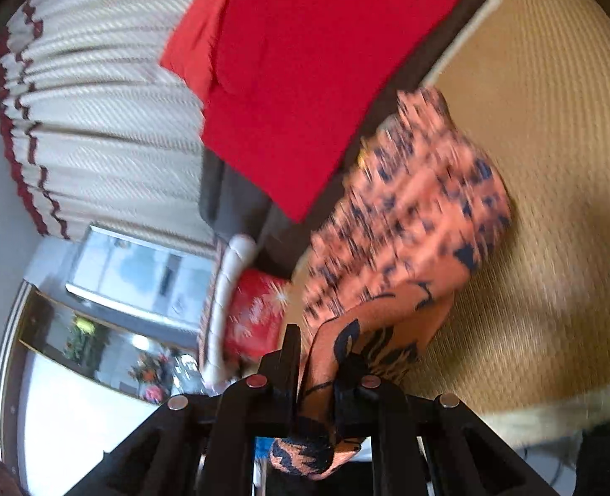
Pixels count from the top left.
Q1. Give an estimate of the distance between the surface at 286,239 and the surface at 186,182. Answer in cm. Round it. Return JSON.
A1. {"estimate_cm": 80}

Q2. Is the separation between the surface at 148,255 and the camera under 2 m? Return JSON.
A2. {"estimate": true}

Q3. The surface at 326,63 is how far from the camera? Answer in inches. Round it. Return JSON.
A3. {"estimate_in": 18}

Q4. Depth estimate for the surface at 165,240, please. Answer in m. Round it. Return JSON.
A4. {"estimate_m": 1.56}

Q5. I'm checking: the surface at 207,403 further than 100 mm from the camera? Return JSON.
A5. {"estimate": false}

